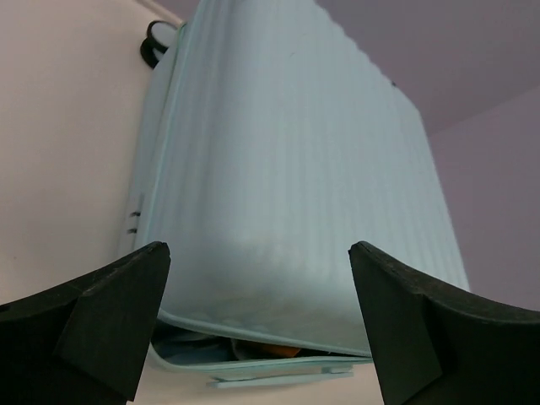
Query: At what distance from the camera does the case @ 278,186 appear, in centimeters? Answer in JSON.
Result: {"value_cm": 25.3}
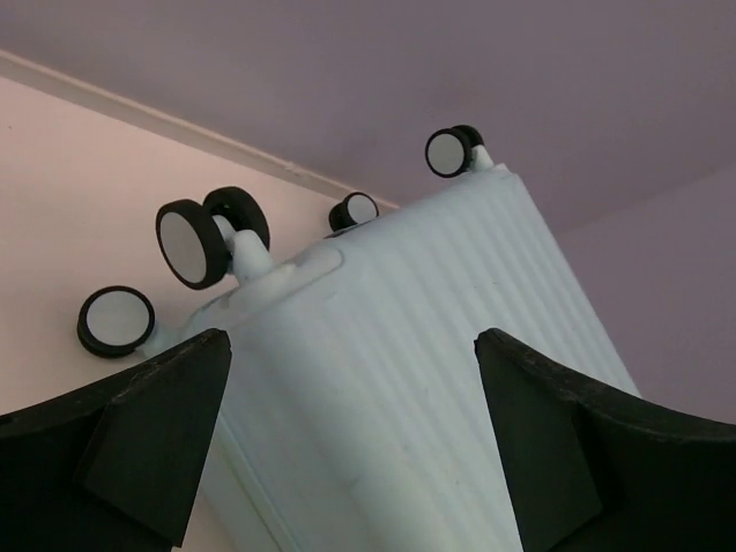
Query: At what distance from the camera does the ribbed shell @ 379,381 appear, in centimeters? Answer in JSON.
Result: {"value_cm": 26.2}
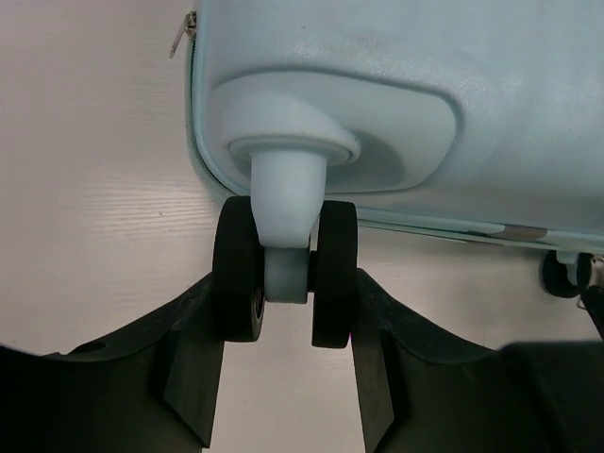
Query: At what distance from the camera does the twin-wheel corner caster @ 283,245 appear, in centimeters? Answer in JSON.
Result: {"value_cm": 12.0}
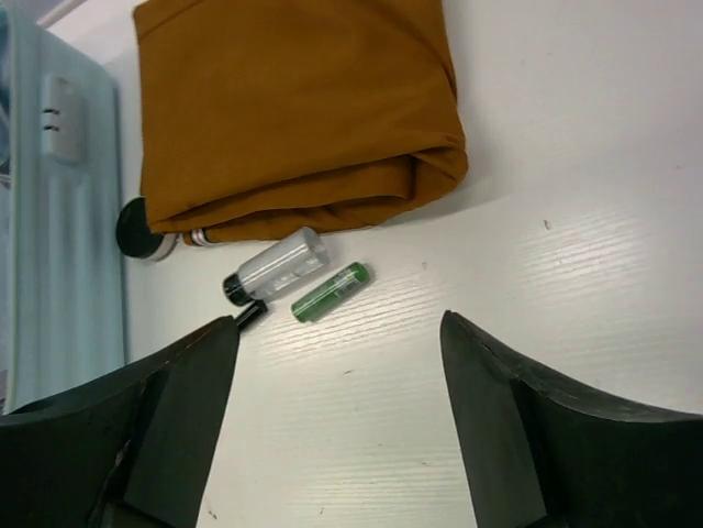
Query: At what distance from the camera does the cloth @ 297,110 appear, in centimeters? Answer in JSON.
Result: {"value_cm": 32.5}
